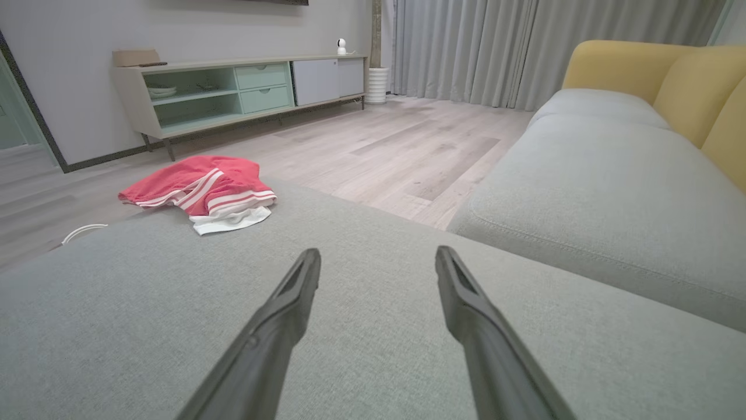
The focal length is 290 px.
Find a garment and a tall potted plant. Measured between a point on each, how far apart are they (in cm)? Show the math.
Garment: at (208, 184), depth ≈ 41.3 cm
Tall potted plant: at (376, 72), depth ≈ 307.0 cm
Gap across the image ≈ 168.8 cm
Depth gap = 307.0 - 41.3 = 265.7 cm
Straight-line distance = √(gap across the image² + depth gap²) = √(168.8² + 265.7²) = 314.8 cm
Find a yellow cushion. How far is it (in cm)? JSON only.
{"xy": [682, 89], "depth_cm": 137.9}
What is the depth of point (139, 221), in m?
0.43
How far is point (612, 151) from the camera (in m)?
0.73
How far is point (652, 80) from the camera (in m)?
1.84
